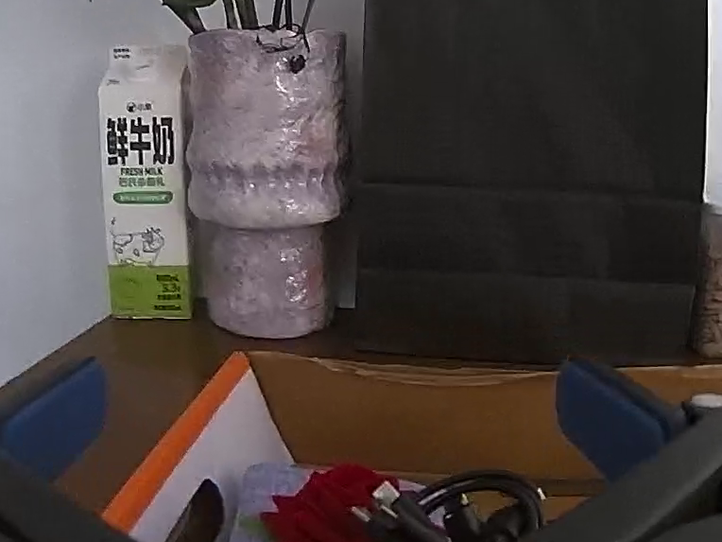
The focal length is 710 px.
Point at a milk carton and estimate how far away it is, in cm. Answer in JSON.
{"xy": [143, 128], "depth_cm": 57.4}
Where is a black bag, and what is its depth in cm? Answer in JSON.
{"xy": [531, 148], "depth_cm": 49.4}
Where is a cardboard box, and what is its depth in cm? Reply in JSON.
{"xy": [411, 422], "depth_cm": 34.2}
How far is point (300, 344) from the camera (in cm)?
55.3
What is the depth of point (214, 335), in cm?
57.2
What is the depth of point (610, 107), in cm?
47.3
